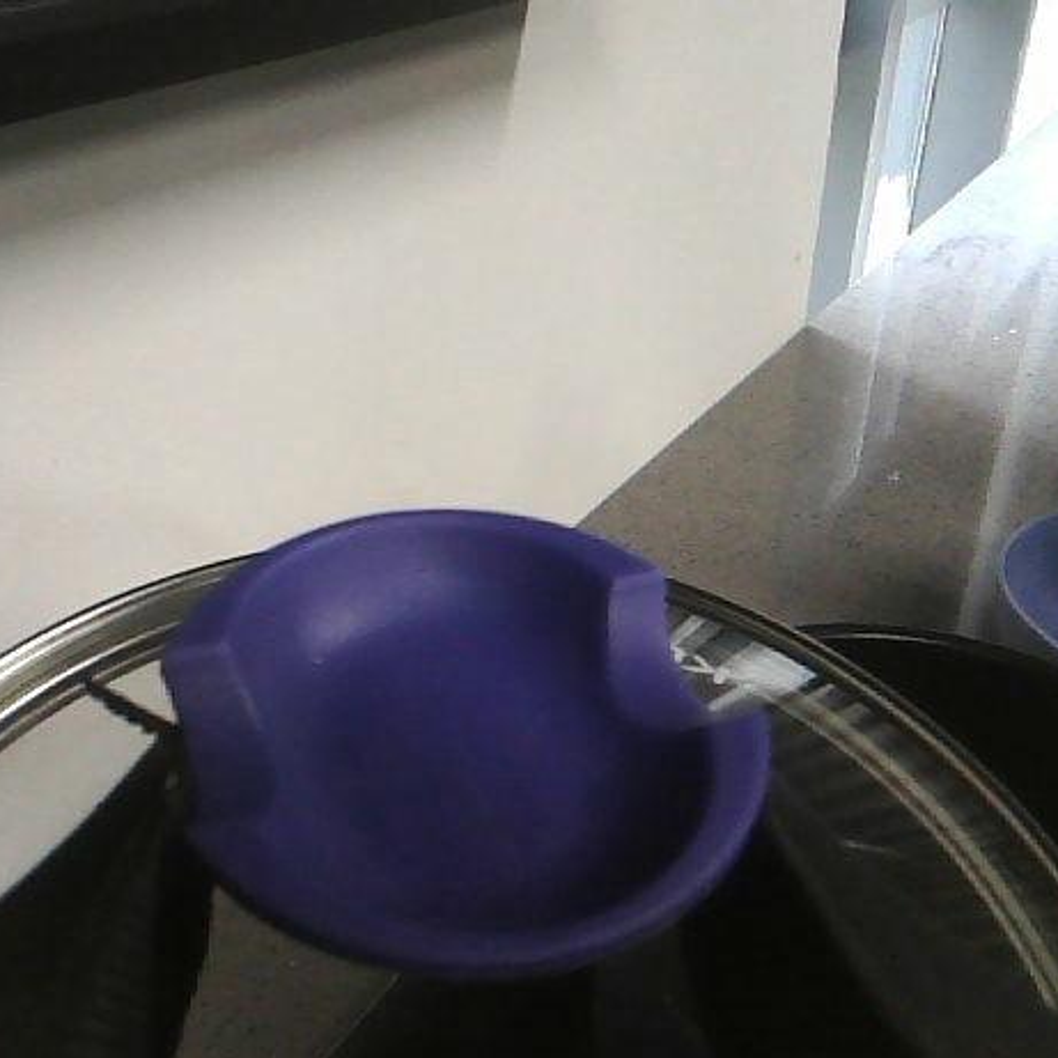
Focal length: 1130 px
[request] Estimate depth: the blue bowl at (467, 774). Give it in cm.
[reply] roughly 10.6 centimetres
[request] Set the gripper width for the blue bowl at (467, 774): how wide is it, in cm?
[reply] roughly 5.1 centimetres
